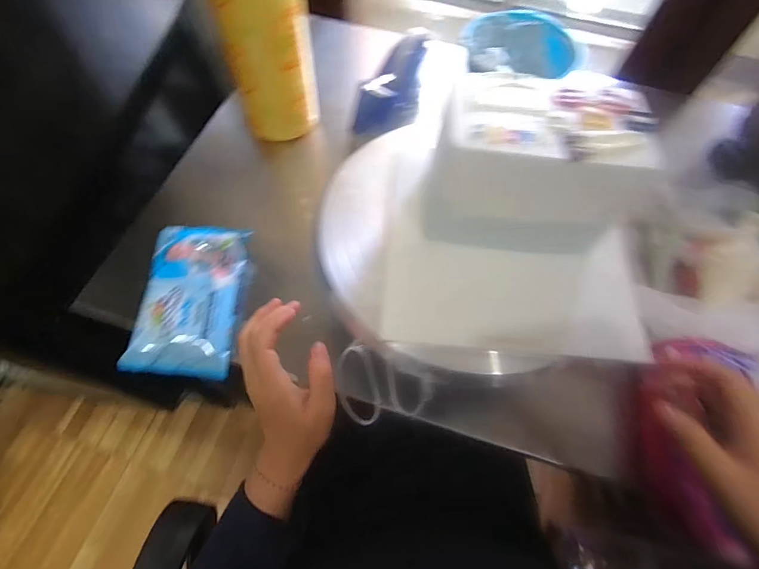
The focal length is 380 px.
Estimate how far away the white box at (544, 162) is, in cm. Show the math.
Edges: (430, 167), (662, 167)
Physical size ≈ 18.7 cm
Size in the image = 662 − 430 = 232 px
Distance from the camera = focal length × physical size ÷ size in the image = 380 × 18.7 ÷ 232 = 30.6 cm
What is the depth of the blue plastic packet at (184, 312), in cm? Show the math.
Edges: (206, 226), (171, 375)
Physical size ≈ 17.9 cm
Size in the image = √((206 − 171)² + (375 − 226)²) = 153 px
Distance from the camera = focal length × physical size ÷ size in the image = 380 × 17.9 ÷ 153 = 44.5 cm
